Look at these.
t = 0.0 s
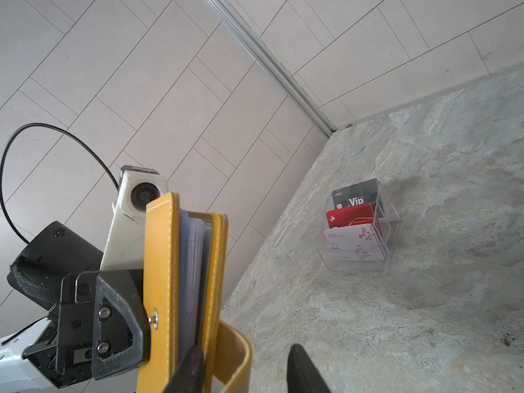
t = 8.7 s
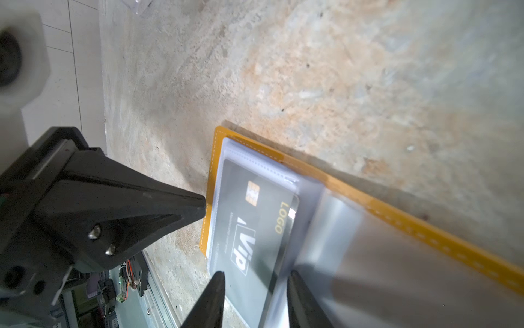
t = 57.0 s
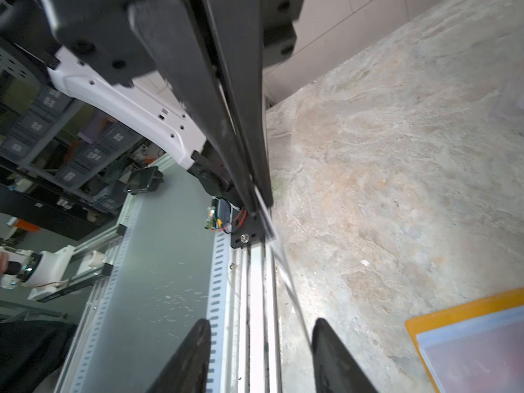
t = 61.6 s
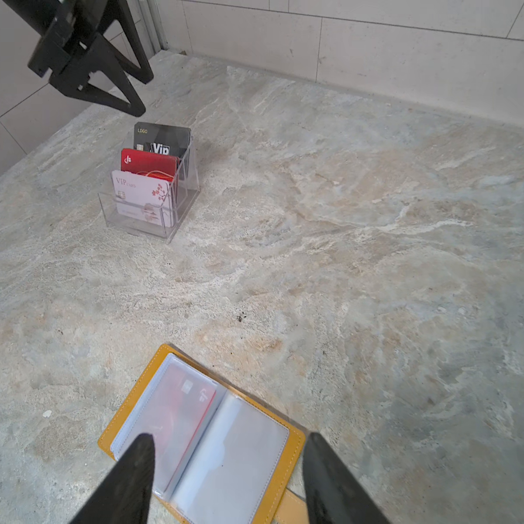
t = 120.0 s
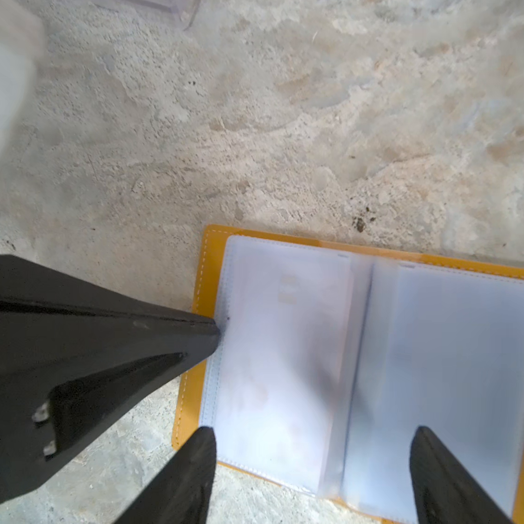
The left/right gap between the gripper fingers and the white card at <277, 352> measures 0.01 m to the left.
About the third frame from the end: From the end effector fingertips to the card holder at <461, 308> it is 0.24 m.
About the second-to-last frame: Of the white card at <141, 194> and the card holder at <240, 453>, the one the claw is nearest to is the card holder.
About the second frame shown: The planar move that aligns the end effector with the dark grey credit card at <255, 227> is 0.00 m to the right and 0.02 m up.
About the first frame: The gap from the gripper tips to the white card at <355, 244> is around 0.36 m.
